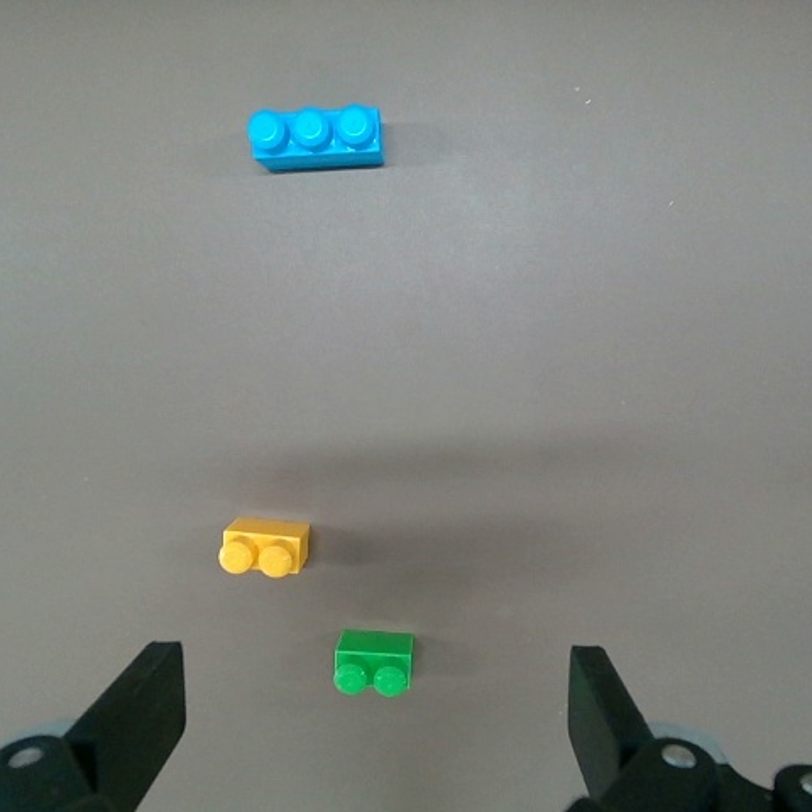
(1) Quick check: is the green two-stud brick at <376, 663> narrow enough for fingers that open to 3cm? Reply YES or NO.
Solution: NO.
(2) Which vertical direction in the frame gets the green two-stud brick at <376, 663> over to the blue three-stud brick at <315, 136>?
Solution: up
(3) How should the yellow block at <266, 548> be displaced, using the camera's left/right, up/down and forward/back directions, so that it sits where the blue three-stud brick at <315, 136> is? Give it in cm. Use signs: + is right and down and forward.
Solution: 4.6, -30.0, -5.2
